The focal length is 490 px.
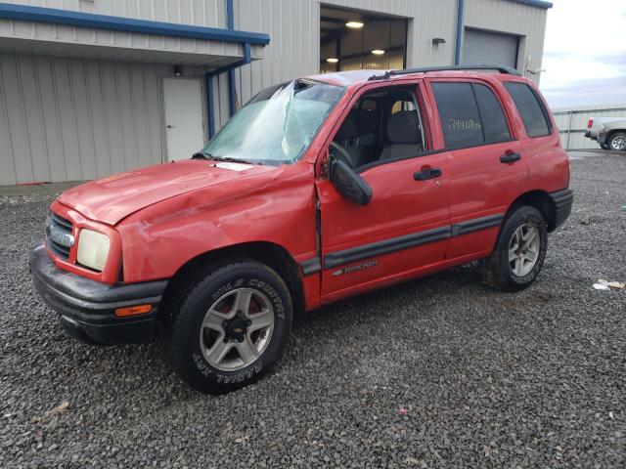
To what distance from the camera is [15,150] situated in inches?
406

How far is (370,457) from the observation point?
7.59ft

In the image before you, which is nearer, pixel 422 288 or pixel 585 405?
pixel 585 405

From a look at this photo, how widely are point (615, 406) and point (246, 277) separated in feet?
7.13

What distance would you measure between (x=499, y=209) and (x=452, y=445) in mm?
2336

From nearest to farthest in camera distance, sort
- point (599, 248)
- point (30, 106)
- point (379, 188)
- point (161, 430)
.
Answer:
point (161, 430), point (379, 188), point (599, 248), point (30, 106)

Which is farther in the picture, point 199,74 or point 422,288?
point 199,74

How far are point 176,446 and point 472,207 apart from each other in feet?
9.23

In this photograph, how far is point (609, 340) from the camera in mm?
3486

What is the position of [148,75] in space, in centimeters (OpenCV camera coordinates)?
(-383, -370, 1130)

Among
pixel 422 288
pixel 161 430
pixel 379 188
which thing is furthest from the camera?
pixel 422 288

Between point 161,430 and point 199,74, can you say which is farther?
point 199,74

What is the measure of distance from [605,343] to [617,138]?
2036cm

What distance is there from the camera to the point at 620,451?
2.32m

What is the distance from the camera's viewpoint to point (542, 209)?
15.1 ft

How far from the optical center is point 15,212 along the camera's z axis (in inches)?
318

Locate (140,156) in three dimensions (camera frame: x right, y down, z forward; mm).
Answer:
(-4114, -1853, 11578)

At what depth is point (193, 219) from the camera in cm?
266

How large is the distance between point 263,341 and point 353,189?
3.64 ft

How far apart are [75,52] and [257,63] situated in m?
4.32

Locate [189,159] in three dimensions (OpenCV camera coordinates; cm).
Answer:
(-99, -60, 387)

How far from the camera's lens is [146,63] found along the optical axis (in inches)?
440

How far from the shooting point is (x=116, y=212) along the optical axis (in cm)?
259
